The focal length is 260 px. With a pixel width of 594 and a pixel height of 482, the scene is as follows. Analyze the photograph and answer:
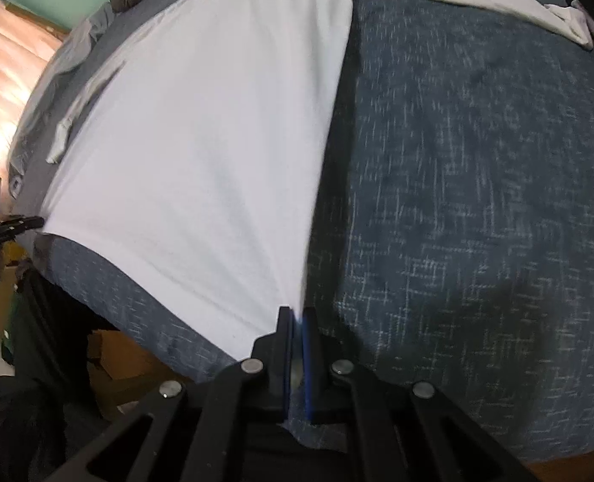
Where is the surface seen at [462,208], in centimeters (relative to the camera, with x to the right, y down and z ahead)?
(9.4, -1.9, 12.7)

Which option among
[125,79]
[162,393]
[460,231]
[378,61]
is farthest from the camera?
[125,79]

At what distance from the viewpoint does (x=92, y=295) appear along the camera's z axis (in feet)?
0.779

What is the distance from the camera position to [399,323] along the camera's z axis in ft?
0.407

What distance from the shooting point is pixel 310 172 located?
153mm

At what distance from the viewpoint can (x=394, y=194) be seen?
0.146 m

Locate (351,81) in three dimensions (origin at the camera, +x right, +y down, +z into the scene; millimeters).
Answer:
(46, -135, 188)

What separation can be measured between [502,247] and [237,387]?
143 mm

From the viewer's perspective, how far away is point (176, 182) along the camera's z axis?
7.72 inches

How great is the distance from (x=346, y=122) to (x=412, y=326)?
144 mm

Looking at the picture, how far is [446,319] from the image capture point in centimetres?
11.4

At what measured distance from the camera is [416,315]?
0.398ft

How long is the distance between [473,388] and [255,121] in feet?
0.752

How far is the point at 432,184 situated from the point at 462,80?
11.0cm

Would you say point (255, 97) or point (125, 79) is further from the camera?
point (125, 79)

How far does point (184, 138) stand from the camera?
0.213 m

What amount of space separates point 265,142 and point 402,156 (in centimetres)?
9.4

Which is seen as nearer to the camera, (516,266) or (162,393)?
(162,393)

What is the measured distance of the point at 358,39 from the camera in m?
0.200

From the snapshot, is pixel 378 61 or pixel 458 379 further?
pixel 378 61

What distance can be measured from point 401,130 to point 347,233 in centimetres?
8.3

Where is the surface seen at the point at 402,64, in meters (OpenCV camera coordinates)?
(0.091, -0.152, 0.174)

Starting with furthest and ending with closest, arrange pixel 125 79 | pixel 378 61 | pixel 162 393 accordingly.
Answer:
pixel 125 79 → pixel 378 61 → pixel 162 393
